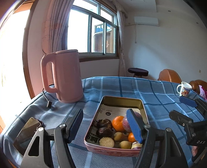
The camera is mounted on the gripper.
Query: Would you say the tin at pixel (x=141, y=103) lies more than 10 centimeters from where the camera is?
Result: yep
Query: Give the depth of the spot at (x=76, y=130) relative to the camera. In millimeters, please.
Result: About 84 millimeters from the camera.
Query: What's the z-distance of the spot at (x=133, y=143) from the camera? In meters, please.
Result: 0.14 meters from the camera.
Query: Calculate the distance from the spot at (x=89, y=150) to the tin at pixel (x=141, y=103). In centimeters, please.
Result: Roughly 23 centimeters.
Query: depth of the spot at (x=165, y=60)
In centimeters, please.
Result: Its depth is about 182 centimeters.
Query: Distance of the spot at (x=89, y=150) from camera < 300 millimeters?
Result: yep
